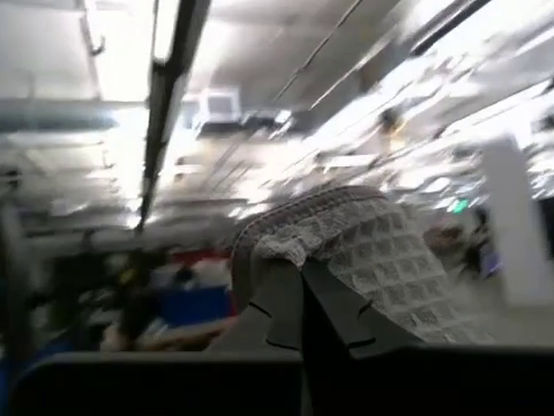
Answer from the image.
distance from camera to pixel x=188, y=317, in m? 2.287
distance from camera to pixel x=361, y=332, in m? 0.065
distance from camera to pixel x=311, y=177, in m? 4.941
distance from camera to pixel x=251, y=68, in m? 3.199
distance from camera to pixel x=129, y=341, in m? 2.185
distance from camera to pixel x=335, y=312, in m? 0.073
